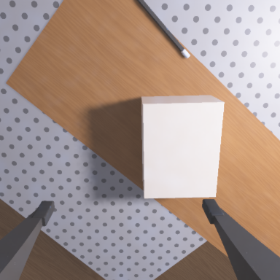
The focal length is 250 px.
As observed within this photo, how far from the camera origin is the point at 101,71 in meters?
0.41

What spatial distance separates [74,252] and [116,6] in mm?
478

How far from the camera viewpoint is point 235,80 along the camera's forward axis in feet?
1.39

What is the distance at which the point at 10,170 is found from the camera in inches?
18.36

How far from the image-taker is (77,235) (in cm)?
51.6

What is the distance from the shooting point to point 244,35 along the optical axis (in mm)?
401

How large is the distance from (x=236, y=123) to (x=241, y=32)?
0.15 m

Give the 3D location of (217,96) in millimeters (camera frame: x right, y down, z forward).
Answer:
(132, -74, 430)

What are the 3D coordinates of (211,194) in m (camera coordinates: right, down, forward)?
(0.116, 0.090, 0.411)

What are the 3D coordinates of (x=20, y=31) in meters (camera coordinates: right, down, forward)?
(-0.189, -0.170, 0.391)

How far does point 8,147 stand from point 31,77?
5.39 inches

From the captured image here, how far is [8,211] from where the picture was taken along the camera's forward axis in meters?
1.57

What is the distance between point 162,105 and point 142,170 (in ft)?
0.51

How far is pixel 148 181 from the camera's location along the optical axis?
1.315 ft

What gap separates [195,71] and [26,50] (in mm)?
277

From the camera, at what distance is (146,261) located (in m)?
0.54

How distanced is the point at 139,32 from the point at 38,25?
15.9 centimetres

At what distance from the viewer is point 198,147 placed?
385 mm
